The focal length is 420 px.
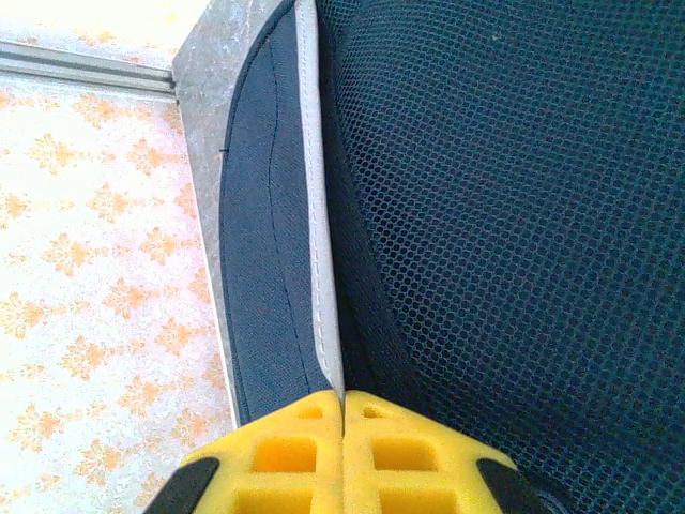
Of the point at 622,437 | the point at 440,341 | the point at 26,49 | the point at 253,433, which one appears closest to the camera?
the point at 253,433

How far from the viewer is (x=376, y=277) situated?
0.133 metres

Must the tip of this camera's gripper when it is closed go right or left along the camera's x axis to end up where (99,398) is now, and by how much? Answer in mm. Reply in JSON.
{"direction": "left", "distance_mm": 341}

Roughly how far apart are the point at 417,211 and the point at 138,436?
2.053 feet

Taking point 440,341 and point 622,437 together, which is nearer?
point 622,437

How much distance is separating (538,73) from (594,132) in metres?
0.024

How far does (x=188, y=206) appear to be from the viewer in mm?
687

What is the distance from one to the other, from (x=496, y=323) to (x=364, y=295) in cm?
4.0

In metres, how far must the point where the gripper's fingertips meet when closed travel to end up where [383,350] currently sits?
0.038

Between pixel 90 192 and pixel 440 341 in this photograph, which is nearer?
pixel 440 341

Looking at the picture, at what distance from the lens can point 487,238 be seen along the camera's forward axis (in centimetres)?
12.0

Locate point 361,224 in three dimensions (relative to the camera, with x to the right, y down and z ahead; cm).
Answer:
(0.5, -1.0, 13.7)

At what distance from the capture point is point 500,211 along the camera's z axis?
0.119m

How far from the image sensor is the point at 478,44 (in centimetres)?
12.9

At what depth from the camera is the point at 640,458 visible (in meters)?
0.096

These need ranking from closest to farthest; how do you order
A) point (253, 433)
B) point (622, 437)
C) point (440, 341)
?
1. point (253, 433)
2. point (622, 437)
3. point (440, 341)

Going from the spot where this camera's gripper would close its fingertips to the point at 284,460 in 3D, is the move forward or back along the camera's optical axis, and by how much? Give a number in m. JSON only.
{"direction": "back", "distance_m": 0.021}

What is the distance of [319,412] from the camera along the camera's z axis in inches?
3.16

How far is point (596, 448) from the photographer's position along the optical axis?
0.101 metres

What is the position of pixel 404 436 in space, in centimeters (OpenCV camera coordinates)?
(1.0, 3.1, 7.1)

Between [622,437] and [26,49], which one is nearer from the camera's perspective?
[622,437]

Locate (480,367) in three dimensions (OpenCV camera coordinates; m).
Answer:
(0.037, 0.032, 0.117)

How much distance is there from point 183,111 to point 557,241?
603 mm

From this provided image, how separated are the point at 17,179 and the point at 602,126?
66.5 centimetres

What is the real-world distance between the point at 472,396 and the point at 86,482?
2.064ft

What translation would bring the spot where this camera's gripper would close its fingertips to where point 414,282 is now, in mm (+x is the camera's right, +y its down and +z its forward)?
(20, -26, 35)

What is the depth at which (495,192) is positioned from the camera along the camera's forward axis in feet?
0.396
